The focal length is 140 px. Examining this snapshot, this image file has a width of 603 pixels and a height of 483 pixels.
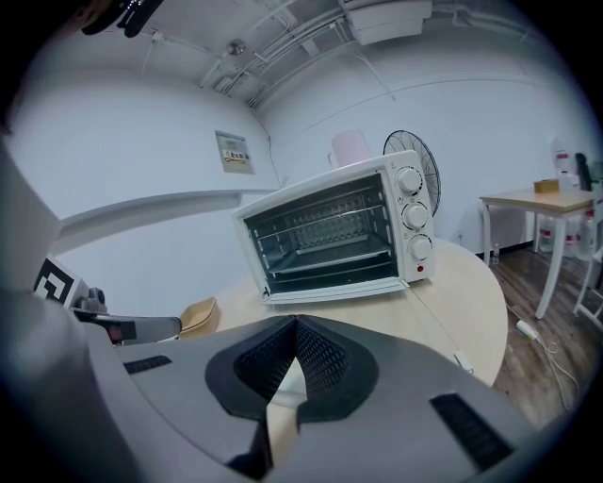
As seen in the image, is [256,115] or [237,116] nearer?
[237,116]

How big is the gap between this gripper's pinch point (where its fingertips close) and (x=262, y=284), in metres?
0.272

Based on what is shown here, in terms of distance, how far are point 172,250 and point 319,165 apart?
1.785 m

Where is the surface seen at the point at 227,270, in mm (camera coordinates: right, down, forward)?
(-681, 248, 1245)

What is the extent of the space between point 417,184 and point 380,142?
161.3cm

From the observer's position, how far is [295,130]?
5.422 feet

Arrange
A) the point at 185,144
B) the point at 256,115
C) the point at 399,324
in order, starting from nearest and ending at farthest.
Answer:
the point at 399,324 → the point at 185,144 → the point at 256,115

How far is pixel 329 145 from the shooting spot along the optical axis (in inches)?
59.97

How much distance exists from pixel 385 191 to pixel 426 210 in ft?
0.264

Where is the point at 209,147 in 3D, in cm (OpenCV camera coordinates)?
(-89.6, -95.9, 111.3)

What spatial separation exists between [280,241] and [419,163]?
42.6 centimetres

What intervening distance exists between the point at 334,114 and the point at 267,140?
3.451 feet

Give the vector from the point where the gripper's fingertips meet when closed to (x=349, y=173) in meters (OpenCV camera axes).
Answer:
(0.096, -0.181, 0.127)

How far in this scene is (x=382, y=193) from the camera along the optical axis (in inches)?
9.62

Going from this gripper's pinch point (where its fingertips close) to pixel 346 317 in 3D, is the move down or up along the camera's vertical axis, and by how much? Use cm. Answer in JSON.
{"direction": "down", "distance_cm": 8.7}

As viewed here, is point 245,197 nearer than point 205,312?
No

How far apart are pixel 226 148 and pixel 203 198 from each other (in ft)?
2.144

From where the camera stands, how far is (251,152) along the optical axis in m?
1.585

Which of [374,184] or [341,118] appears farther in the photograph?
[341,118]

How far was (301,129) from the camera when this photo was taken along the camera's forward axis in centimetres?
160.8

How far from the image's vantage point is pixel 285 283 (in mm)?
382

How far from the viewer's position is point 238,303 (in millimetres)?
443

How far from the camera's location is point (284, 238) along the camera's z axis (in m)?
0.501

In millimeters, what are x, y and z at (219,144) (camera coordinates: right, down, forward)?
(-862, -1060, 1217)

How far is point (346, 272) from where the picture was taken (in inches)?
13.78

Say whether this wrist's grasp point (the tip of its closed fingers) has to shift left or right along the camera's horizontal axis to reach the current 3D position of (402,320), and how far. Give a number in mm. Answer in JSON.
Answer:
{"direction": "right", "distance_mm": 175}

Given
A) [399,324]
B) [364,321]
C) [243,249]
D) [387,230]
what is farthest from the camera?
[243,249]
